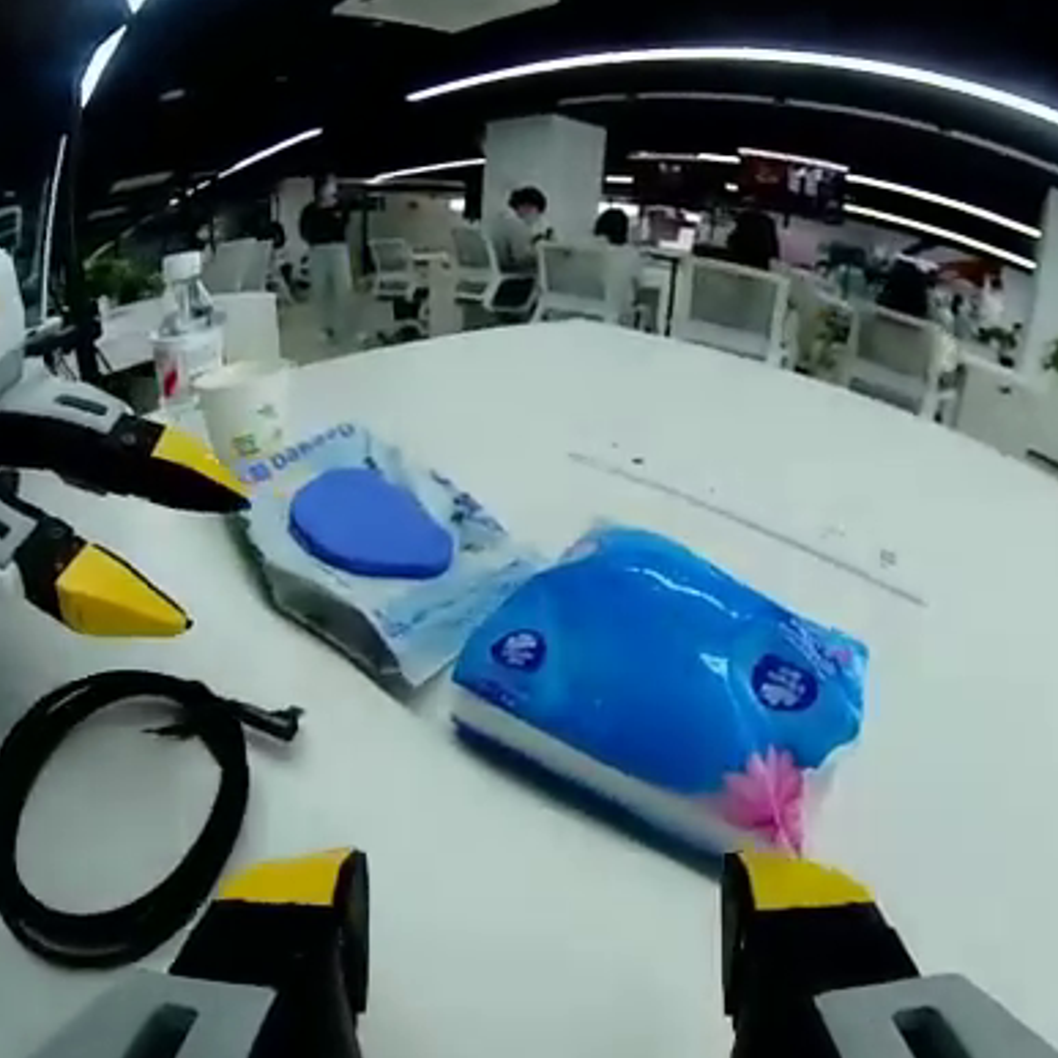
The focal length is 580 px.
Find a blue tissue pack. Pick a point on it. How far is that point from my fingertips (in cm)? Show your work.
Where the fingertips would meet: at (578, 834), depth ≈ 12.8 cm
Blue tissue pack: at (641, 673), depth ≈ 17.0 cm
Forward = object depth − fingertip depth = 17.0 − 12.8 = 4.2 cm
Right of the fingertips ≈ 2.2 cm
Down from the fingertips ≈ -3.3 cm
Straight-line distance = √(forward² + right² + down²) = √(4.2² + 2.2² + (-3.3)²) = 5.8 cm
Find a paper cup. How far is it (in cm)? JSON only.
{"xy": [241, 397], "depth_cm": 32.9}
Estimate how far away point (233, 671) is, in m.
0.234
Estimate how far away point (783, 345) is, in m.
2.215
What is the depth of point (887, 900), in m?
0.150
